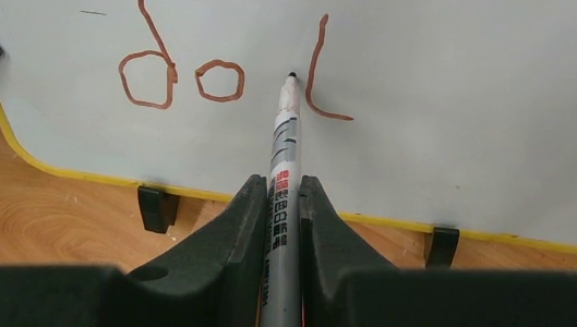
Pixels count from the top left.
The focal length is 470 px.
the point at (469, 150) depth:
8.3in
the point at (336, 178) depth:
9.4in
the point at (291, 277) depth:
4.1in
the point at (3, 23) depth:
8.3in
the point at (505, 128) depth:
7.8in
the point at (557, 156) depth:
8.0in
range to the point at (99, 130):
9.7in
